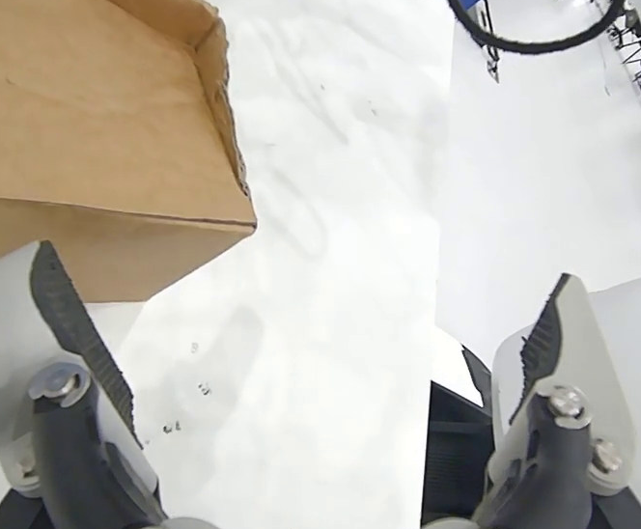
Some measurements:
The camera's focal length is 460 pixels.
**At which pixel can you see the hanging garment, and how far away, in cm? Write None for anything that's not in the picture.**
None

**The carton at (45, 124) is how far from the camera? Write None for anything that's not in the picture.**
10.8 centimetres

